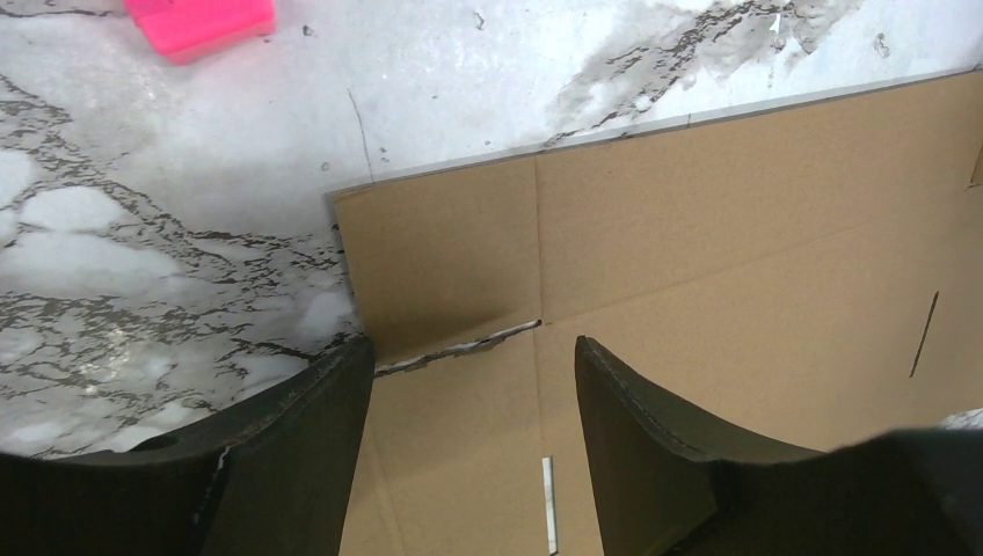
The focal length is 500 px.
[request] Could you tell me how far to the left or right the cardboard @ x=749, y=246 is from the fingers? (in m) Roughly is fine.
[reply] right: 0.11
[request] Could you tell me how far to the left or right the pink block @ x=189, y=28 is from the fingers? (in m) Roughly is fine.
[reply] left: 0.05
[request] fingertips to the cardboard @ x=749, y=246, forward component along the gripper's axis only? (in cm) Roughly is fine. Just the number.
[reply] 6
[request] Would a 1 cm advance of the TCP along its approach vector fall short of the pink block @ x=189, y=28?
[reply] Yes
